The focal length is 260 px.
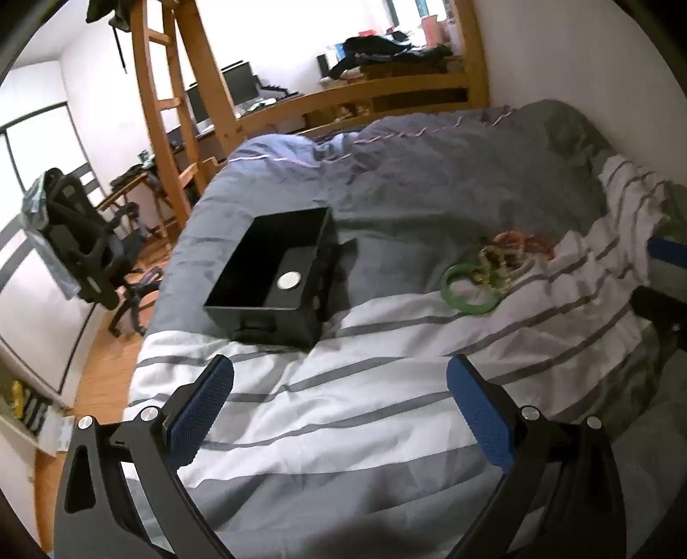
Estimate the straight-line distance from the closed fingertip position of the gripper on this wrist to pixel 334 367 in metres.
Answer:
0.117

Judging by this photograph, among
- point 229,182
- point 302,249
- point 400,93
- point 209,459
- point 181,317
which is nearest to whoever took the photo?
point 209,459

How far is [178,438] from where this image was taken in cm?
6.0

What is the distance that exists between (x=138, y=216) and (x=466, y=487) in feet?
6.004

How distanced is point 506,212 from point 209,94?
1.000 m

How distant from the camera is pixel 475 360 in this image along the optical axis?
0.688 ft

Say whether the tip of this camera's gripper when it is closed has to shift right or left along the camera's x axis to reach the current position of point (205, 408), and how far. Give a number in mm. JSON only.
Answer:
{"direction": "left", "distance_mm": 49}

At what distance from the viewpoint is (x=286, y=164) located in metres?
0.597

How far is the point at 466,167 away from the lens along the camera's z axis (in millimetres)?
470

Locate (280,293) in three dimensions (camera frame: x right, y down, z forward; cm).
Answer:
(-8.1, 0.9, 34.7)

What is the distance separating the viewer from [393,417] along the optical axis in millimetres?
196

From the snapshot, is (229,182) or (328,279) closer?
(328,279)

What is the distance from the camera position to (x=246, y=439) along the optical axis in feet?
0.687

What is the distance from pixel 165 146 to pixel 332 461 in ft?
2.636

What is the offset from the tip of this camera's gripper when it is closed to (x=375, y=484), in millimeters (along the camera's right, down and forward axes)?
(24, 107, 20)

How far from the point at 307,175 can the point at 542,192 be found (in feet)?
1.675

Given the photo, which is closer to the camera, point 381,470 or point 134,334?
point 381,470

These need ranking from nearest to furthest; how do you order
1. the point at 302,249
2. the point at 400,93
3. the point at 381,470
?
1. the point at 381,470
2. the point at 302,249
3. the point at 400,93

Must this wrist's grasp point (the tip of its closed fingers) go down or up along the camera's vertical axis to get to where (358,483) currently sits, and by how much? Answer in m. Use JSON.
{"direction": "down", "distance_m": 0.108}

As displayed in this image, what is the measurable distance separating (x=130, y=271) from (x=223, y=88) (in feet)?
3.478

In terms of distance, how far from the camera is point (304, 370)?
0.251 metres

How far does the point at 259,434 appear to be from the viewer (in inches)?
8.33

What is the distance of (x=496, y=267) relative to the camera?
0.296 metres

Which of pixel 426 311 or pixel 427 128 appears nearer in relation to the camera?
pixel 426 311

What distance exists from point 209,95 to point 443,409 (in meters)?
1.096

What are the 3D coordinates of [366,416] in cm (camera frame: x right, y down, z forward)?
(2.1, 10.8, 20.2)

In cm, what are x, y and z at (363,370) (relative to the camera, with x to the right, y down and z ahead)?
(2.0, 7.5, 23.1)
